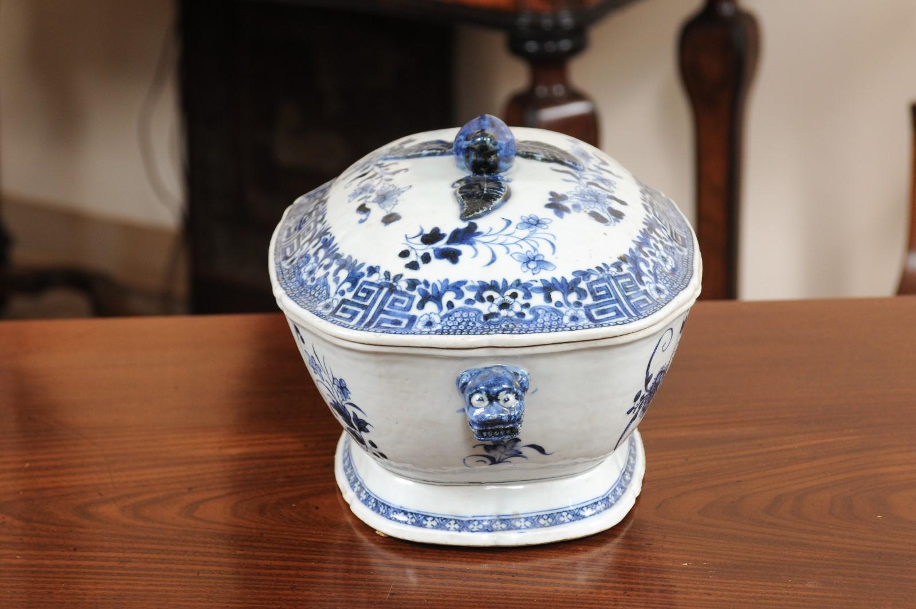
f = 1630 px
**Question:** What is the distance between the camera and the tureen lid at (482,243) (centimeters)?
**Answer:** About 88.2 centimeters from the camera.

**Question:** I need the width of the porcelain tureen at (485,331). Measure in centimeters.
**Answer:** My estimate is 23.3 centimeters.

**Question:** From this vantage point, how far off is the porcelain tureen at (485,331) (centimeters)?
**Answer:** Its depth is about 85.8 centimeters.

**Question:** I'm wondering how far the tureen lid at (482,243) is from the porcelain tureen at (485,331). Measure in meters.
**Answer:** It's about 0.053 meters.

